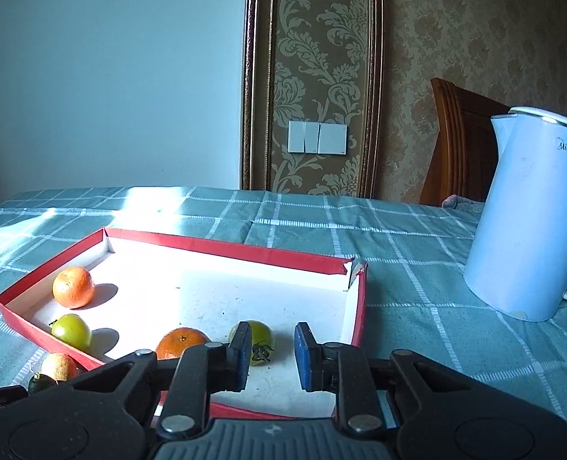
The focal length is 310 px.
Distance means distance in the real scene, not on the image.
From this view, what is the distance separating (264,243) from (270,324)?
0.562 feet

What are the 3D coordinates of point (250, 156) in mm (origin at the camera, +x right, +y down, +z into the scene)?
(-90, -200, 851)

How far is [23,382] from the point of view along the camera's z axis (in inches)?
6.55

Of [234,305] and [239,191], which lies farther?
[239,191]

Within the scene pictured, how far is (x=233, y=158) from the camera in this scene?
883mm

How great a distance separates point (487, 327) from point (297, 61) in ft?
2.575

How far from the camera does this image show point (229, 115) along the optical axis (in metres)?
0.835

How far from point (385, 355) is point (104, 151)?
0.914 meters

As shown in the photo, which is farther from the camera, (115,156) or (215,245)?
(115,156)

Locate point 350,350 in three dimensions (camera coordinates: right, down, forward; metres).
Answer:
(0.020, 0.036, 0.089)

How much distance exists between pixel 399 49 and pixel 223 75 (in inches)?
22.88

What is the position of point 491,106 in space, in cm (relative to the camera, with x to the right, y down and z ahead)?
(80.9, -49.3, 97.9)

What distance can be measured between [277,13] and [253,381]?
34.31 inches

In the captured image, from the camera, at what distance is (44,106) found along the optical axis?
2.376ft

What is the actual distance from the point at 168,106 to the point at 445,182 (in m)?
0.877

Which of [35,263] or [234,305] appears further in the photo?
[35,263]

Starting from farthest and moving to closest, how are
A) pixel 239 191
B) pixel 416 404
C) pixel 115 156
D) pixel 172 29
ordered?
pixel 115 156
pixel 172 29
pixel 239 191
pixel 416 404

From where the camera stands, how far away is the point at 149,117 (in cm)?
81.0

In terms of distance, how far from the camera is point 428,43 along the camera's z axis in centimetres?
89.5

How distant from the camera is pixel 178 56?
755mm

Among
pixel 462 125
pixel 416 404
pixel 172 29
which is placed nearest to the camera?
pixel 416 404

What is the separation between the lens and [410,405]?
6.3 centimetres

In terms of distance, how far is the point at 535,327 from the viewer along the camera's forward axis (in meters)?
0.266
